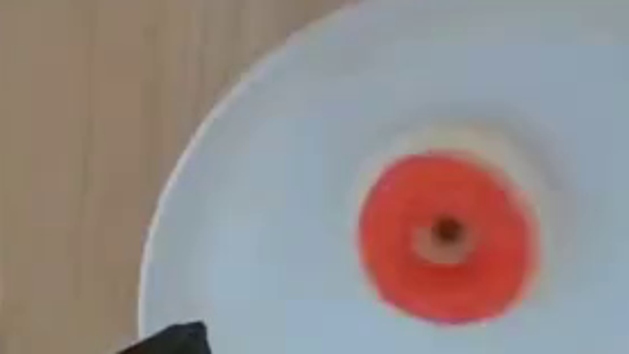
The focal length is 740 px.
Prompt: Need depth of the tiny red donut at (443,237) from the camera. Reply in plain English.
Response: Looks like 0.169 metres.

Prompt: Need depth of point (453,71) from the camera. Reply in plain English.
Response: Looks like 0.173 metres.

Prompt: Need depth of point (132,10) from the camera. Reply in plain English.
Response: Looks like 0.194 metres.

